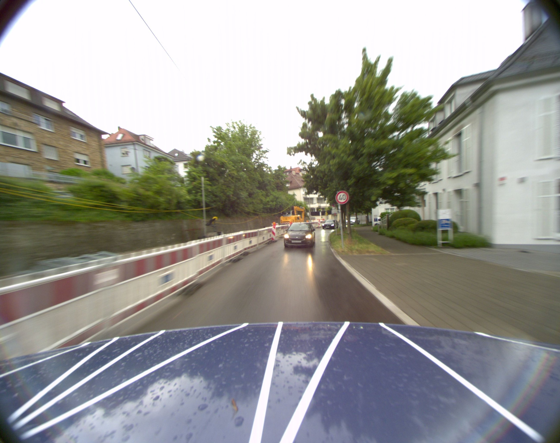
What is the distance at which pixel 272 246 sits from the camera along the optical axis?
12.8 metres

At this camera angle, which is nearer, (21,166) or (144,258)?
(144,258)

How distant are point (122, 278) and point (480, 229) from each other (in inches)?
495

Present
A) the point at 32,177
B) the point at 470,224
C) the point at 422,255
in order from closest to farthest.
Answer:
the point at 422,255
the point at 470,224
the point at 32,177

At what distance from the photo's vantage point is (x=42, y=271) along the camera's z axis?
23.9 feet

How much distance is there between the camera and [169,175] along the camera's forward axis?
15.4 metres

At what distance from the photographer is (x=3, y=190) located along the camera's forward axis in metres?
7.27

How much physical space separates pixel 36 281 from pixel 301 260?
9788mm

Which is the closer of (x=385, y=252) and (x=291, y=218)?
(x=385, y=252)

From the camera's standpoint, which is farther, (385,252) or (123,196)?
(123,196)

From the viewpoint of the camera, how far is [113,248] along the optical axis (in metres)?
10.9

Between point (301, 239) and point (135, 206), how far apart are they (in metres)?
10.7

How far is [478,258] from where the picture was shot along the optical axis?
23.0 ft

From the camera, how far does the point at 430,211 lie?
1512 centimetres

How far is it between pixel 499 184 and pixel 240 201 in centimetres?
2251

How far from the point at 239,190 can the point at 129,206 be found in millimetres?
16351

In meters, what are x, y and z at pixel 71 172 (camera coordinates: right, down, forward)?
(-22.17, -5.44, 20.78)

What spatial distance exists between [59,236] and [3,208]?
1.88m

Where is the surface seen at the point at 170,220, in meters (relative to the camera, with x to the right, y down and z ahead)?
(-8.77, -0.21, 15.53)

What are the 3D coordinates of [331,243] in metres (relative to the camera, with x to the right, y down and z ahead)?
(3.17, 1.22, 12.47)

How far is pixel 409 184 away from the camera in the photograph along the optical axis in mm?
7631

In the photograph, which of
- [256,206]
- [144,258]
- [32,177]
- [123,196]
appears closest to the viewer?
[144,258]

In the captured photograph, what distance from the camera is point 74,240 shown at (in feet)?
30.2
